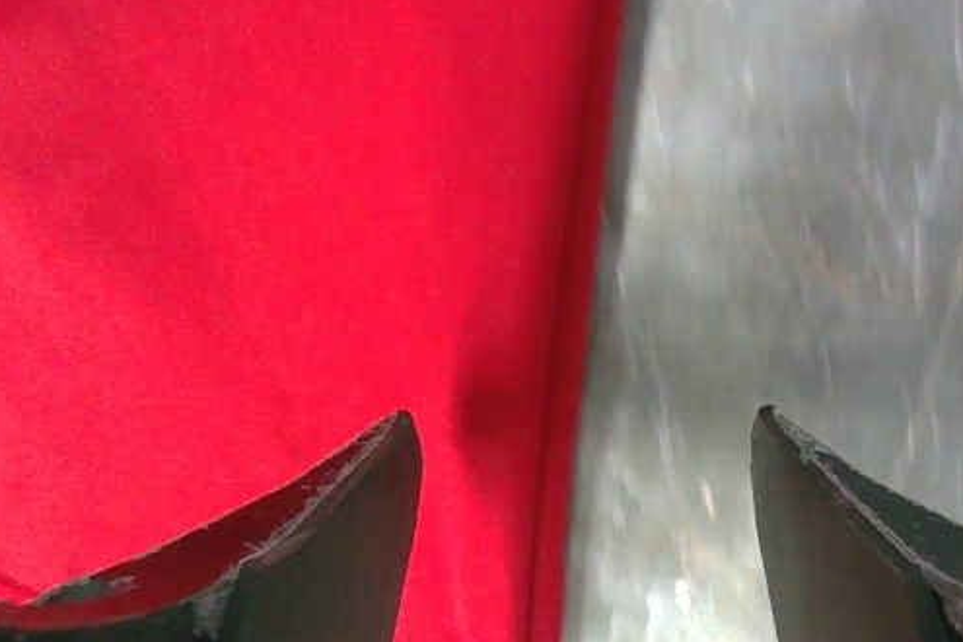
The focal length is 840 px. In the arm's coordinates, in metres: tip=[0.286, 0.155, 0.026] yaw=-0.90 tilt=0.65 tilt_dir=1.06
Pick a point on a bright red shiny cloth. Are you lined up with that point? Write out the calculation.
Bright red shiny cloth: at (193, 106)
Spot straight below the gripper: (612, 394)
Gap right in the picture ≈ -0.088 m
Gap up in the picture ≈ 0.055 m
Picture right, in the arm's axes = (cos(yaw), sin(yaw)) = (cos(-0.90), sin(-0.90)) = (0.622, -0.783)
Picture up, in the arm's axes = (-sin(yaw), cos(yaw)) = (0.783, 0.622)
Move = gap right · picture right + gap up · picture up = -0.088 · (0.622, -0.783) + 0.055 · (0.783, 0.622) = (-0.012, 0.103) m
Goal = tip + move = (0.286, 0.155) + (-0.012, 0.103) = (0.274, 0.258) m
Length of the move = √((-0.012)² + 0.103²) = 0.104 m
Lined up (within 0.02 m)? 0.104 ≥ 0.02, so no
